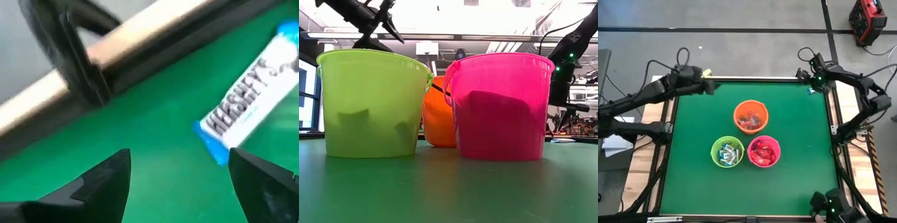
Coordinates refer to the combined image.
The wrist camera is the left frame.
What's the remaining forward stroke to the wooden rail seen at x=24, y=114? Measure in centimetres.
8 centimetres more.
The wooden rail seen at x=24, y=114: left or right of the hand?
Left, I think.
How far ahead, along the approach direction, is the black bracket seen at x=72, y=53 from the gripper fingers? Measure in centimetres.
Still 5 centimetres.
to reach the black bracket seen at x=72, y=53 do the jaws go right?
No
